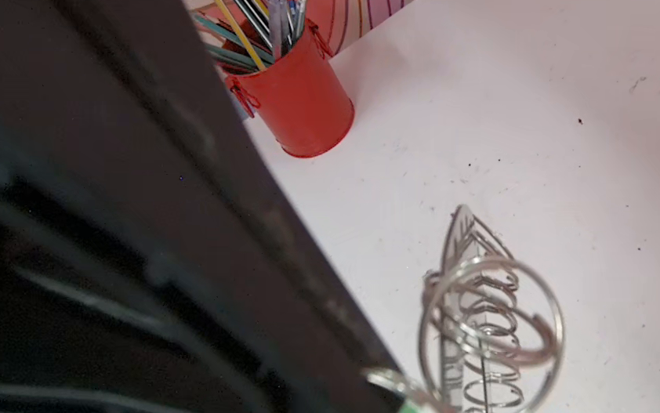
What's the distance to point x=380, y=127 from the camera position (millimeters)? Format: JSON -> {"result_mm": 576}
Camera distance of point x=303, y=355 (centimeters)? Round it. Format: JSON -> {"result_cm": 6}
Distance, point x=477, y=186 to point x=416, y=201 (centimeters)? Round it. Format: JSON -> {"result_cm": 6}
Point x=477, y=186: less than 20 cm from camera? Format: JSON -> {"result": false}
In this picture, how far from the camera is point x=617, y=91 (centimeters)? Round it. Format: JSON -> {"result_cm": 46}
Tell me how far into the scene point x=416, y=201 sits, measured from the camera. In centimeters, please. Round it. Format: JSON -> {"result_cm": 50}
